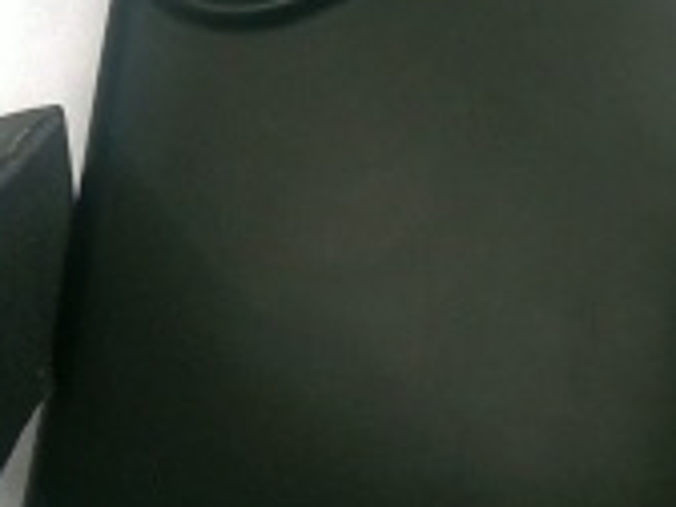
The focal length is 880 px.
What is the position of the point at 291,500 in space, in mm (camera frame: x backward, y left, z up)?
(-75, 4, -20)

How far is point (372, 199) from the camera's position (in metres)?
0.083

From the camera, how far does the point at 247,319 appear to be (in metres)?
0.079

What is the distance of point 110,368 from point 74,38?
0.052 m

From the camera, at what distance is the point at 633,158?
0.274 ft

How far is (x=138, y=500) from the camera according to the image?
0.247ft

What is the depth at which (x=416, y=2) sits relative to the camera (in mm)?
88

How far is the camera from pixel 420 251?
0.081 meters

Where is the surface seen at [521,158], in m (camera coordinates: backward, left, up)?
(-0.084, -0.018, 0.009)

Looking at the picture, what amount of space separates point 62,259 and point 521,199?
0.043 metres

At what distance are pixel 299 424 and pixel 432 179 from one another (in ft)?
0.085

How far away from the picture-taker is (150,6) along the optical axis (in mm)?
90

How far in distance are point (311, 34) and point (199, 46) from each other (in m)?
0.012

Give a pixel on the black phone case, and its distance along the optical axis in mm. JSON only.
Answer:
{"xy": [412, 215], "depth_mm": 82}

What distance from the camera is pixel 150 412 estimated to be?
0.077 m
